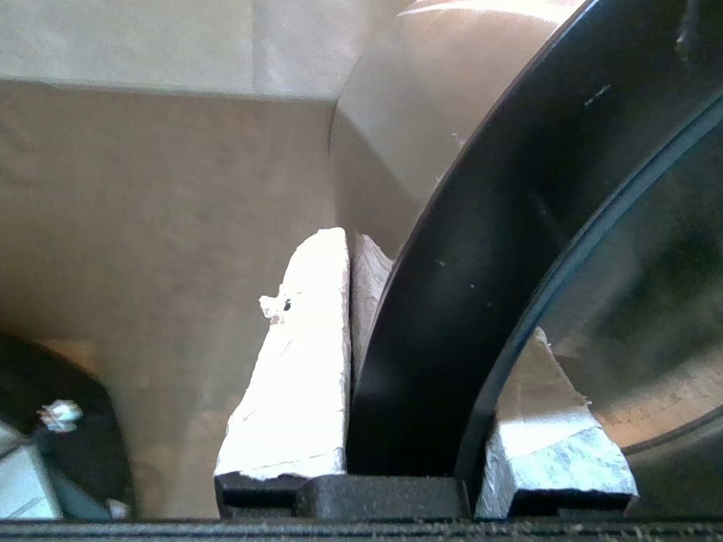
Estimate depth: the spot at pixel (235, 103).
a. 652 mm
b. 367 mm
a. 652 mm
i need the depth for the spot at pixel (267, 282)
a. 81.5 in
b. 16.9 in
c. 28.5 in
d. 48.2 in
c. 28.5 in
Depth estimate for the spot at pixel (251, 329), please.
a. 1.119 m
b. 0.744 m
b. 0.744 m
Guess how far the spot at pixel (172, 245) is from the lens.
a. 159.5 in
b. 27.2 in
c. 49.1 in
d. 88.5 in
b. 27.2 in
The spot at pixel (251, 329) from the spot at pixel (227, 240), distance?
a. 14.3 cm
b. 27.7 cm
a. 14.3 cm
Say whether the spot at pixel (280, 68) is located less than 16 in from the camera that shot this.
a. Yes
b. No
b. No
